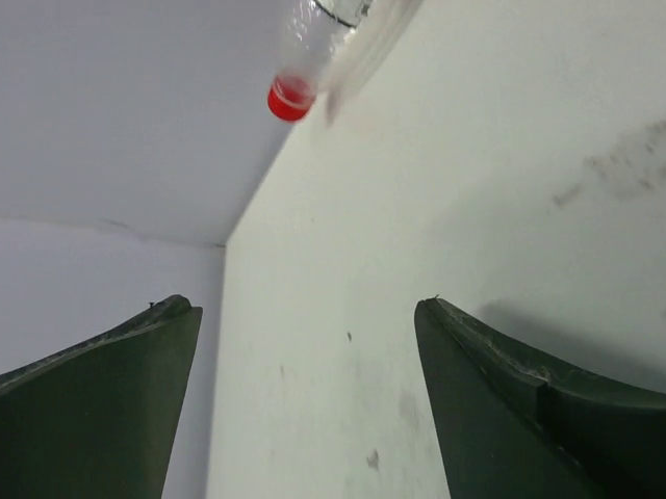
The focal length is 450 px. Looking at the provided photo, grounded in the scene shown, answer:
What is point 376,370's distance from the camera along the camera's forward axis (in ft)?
0.705

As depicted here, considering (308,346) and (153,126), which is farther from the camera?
(153,126)

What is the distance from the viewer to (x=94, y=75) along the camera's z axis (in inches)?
14.72

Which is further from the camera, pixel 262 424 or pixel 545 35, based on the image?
pixel 262 424

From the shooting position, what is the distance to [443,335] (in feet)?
0.396

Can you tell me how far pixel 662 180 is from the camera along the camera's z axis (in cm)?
10.6

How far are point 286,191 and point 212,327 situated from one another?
0.338 m

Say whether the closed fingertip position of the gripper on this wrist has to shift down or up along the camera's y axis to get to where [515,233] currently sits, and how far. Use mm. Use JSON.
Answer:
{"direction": "up", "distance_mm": 23}

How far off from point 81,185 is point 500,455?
58.6 cm

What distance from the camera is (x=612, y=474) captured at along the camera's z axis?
5.8 cm

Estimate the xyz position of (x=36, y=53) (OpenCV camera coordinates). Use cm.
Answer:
(-23.9, -15.8, 35.1)

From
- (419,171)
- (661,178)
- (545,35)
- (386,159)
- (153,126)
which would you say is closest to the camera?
(661,178)

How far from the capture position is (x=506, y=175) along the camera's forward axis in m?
0.154

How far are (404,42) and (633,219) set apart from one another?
169 millimetres

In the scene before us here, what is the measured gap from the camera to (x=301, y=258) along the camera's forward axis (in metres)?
0.347

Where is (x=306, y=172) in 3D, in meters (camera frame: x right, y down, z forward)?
(-0.022, -0.063, 0.369)

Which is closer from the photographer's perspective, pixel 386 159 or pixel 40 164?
pixel 386 159

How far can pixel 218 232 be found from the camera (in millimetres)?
672

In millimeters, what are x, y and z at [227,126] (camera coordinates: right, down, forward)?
(-104, -121, 440)

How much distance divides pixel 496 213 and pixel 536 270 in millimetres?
27

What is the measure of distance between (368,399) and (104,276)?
1.800 feet

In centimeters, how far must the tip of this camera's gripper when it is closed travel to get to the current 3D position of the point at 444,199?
7.6

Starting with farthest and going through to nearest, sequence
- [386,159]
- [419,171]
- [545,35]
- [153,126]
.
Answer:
[153,126]
[386,159]
[419,171]
[545,35]

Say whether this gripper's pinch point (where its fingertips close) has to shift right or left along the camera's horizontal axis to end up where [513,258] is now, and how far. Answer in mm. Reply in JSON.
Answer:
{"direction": "right", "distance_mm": 66}

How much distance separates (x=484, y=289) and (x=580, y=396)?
0.091 meters

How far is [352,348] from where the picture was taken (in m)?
0.242

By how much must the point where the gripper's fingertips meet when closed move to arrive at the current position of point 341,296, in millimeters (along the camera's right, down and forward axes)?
(14, 10, 117)
